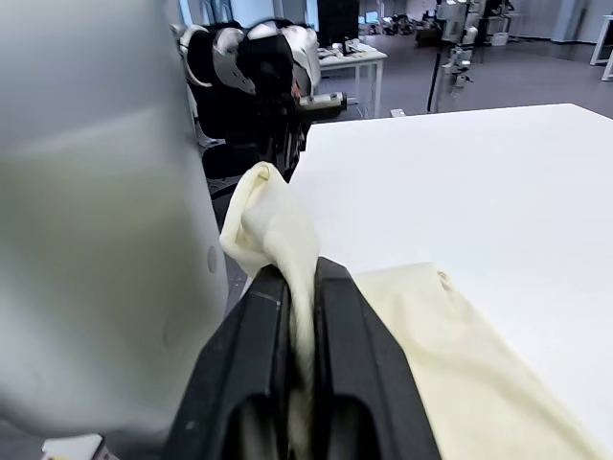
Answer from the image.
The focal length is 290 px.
What depth would a depth sensor at the camera report for the surface at (454, 222) in cm? No need to be exact. Reply in plain English. Answer: About 38 cm from the camera.
How big is the depth gap between the surface at (494, 346) and the surface at (248, 265) in cm? No need to be exact. Reply in plain English. Answer: I'd say 13 cm.
Are the camera and the surface at (469, 245) separated by more than 80 cm? Write 1 for yes and 0 for no. Answer: 0
the depth at the surface at (18, 418) in cm? No need to be exact. Reply in plain English. Answer: I'd say 12 cm.
How far away does the surface at (40, 412) sit from the point where this was shot in cm? No need to be exact. Reply in plain English. Answer: Maybe 13 cm.
If I'm looking through this camera, how far away is the surface at (295, 301) in cm? No need to be exact. Reply in plain English. Answer: It's 7 cm away.
